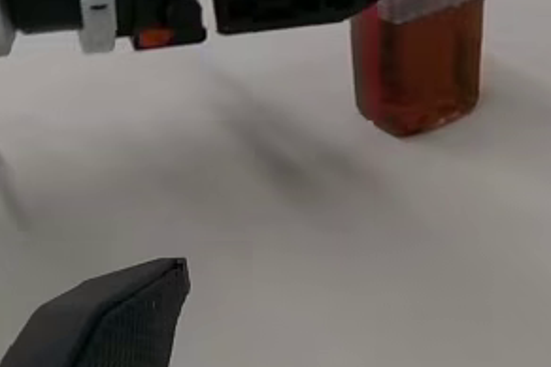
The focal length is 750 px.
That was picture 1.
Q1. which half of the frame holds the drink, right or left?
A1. Right

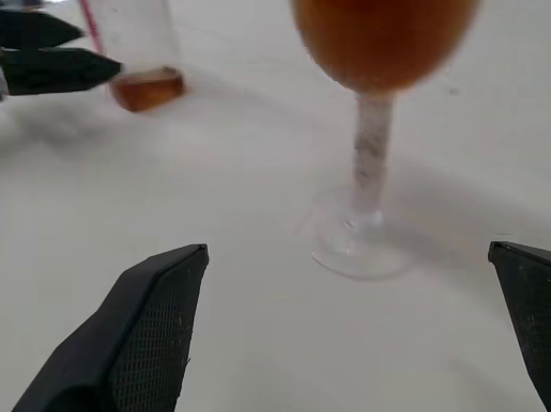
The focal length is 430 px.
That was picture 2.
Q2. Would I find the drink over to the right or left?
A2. Left

